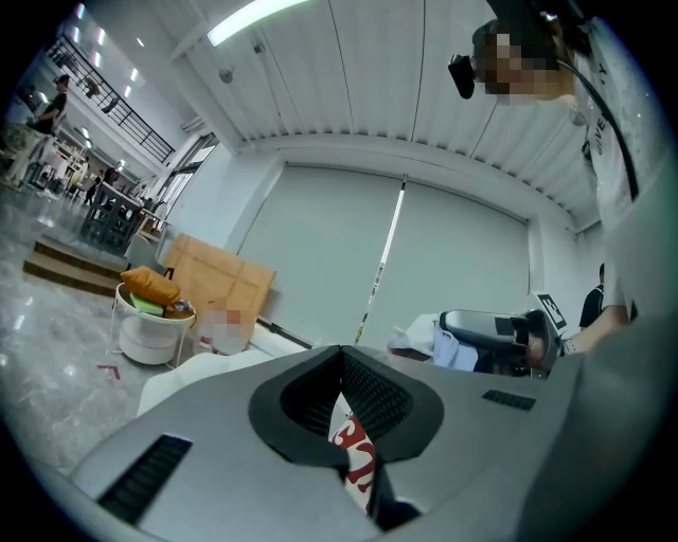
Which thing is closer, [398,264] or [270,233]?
[398,264]

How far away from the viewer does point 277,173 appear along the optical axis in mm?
2298

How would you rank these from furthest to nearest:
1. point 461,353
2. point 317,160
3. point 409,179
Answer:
1. point 317,160
2. point 409,179
3. point 461,353

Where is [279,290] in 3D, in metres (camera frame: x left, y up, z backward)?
(0.707, -0.265, -1.789)

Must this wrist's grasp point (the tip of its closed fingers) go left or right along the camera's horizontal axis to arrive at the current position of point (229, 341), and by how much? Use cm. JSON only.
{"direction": "left", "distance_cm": 94.3}

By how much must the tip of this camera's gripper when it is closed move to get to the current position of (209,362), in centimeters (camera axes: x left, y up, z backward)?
(64.8, -41.2, -47.7)

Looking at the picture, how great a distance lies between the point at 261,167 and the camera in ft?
7.130

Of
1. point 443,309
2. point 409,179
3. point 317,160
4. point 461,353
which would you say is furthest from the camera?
point 317,160

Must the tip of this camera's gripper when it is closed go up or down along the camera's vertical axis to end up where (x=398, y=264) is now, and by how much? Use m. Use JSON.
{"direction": "up", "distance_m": 0.094}

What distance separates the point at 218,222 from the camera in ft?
6.511

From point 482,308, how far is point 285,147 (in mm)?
3473

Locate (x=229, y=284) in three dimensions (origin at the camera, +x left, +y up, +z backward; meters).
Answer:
(1.248, -0.185, -1.598)

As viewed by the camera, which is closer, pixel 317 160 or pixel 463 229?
pixel 463 229

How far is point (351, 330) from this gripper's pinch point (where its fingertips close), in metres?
1.551

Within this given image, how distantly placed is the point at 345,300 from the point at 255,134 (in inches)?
128.10

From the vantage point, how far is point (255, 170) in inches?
85.42

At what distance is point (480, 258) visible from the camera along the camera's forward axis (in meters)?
1.502

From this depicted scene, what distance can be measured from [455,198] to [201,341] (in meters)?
3.258

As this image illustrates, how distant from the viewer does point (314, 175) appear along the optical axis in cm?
220.2

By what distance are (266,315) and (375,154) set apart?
8.101 ft

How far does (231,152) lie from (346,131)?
2366mm

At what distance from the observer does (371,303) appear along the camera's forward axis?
62.42 inches

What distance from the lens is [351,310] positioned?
1.599 m

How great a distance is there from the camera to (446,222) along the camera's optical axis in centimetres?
168.1

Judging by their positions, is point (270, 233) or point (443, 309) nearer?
point (443, 309)

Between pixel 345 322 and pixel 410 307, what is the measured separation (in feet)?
2.198

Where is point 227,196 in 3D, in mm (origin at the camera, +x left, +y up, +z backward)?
(1800, 1147, -2129)
